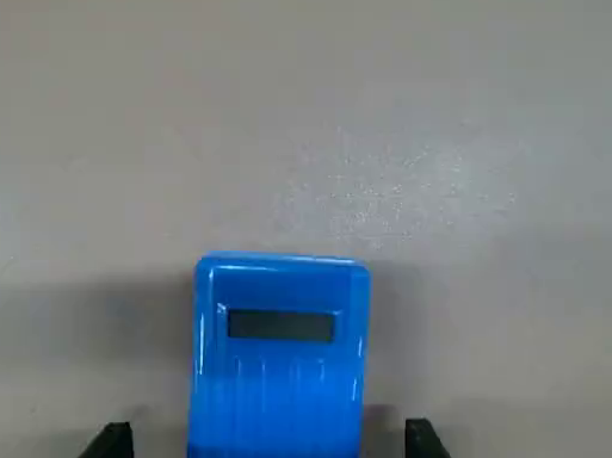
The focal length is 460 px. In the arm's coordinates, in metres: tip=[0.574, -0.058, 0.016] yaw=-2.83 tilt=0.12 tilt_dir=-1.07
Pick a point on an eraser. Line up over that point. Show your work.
Eraser: at (278, 403)
Where the gripper would land: (273, 423)
Error right in the picture ≈ 0.004 m
Error up in the picture ≈ 0.015 m
Picture right, in the arm's axes = (cos(yaw), sin(yaw)) = (cos(-2.83), sin(-2.83)) = (-0.952, -0.307)
Picture up, in the arm's axes = (-sin(yaw), cos(yaw)) = (0.307, -0.952)
Move = error right × picture right + error up × picture up = 0.004 × (-0.952, -0.307) + 0.015 × (0.307, -0.952) = (0.001, -0.016) m
New position = tip + move = (0.574, -0.058) + (0.001, -0.016) = (0.575, -0.074) m
Length of the move = √(0.001² + (-0.016)²) = 0.016 m
Lined up before moving (within 0.02 m)? 0.016 < 0.02, so yes
